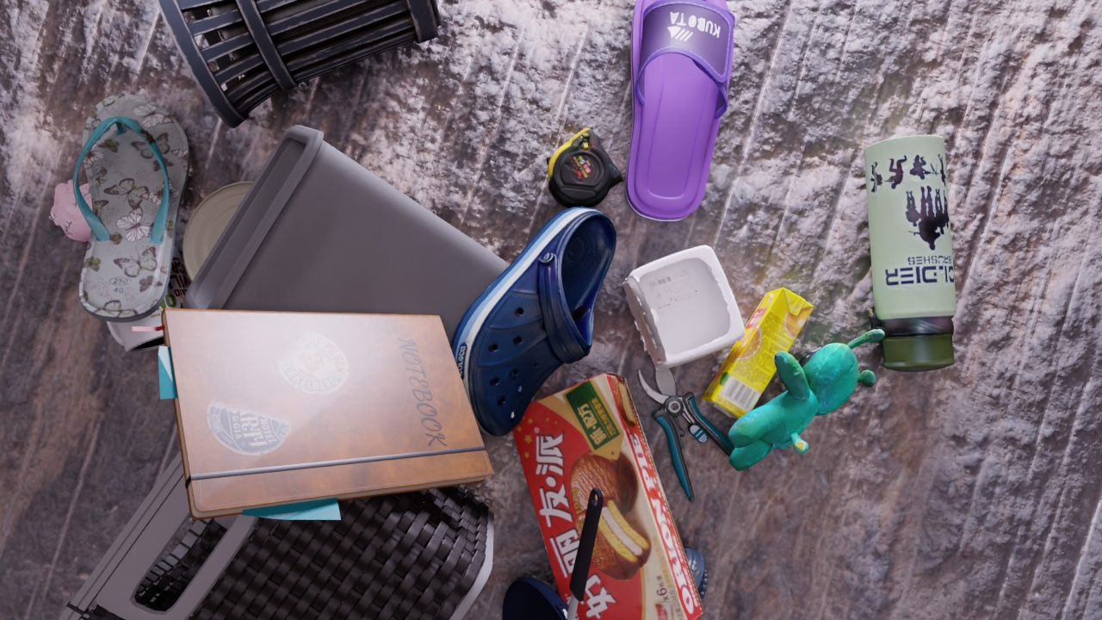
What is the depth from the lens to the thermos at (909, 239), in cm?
79.8
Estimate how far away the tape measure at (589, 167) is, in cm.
81.5
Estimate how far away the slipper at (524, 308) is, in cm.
75.0
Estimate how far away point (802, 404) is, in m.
0.739
